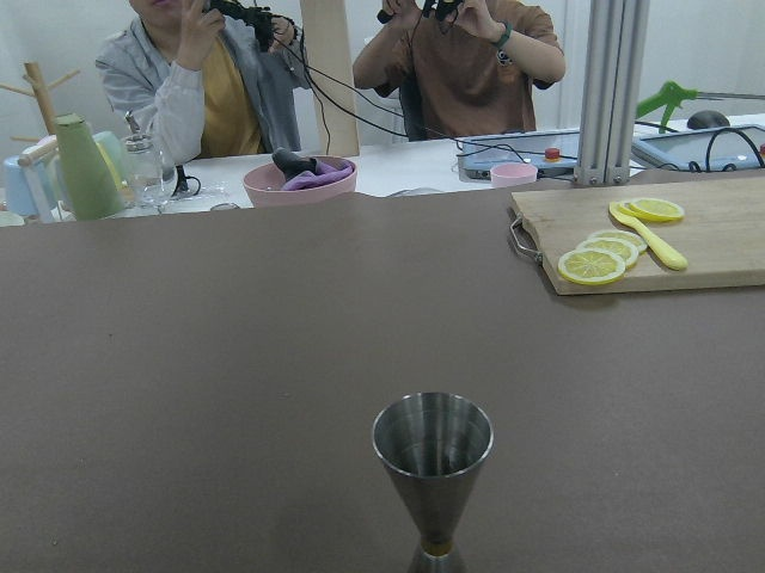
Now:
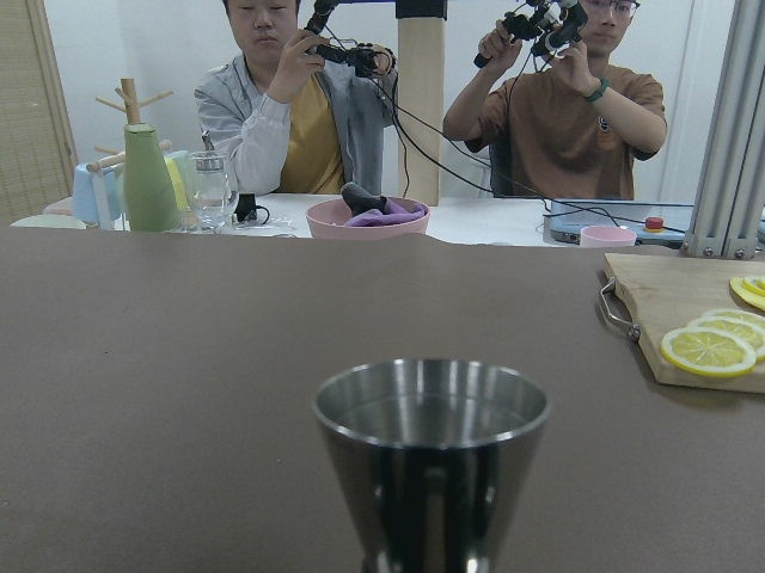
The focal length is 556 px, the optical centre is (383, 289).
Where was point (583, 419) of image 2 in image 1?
[506, 330]
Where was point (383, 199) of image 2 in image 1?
[312, 161]
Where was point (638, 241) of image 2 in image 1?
[540, 173]
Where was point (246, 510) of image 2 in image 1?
[272, 433]
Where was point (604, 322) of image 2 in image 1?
[515, 252]
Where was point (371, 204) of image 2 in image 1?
[302, 167]
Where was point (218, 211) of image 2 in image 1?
[158, 190]
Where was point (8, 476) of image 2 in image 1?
[72, 443]
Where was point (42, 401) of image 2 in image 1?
[71, 383]
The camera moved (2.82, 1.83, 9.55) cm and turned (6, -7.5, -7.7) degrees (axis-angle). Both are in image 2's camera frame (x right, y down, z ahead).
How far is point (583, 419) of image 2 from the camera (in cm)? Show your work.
Same point in image 1: (506, 330)
Lens distortion: small
Corrected for the turn = (506, 330) rotated by (-6, 7.5, 7.7) degrees = (576, 414)
Disparity in x = 576 - 583 = -7 px, too small to triangulate
Depth by eye ≈ 35.9 cm
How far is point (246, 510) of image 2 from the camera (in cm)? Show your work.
Same point in image 1: (272, 433)
Lens distortion: small
Corrected for the turn = (272, 433) rotated by (-6, 7.5, 7.7) degrees = (321, 482)
Disparity in x = 321 - 246 = 75 px
Pixels from centre = 321 - 383 = -62 px
Depth = (focal length × move right - pixels from centre × move ahead) / disparity = (556 × 2.82 - (-62) × 9.55) / 75 = (1567.92 - (-592.1)) / 75 = 2160.02 / 75 = 28.8 cm
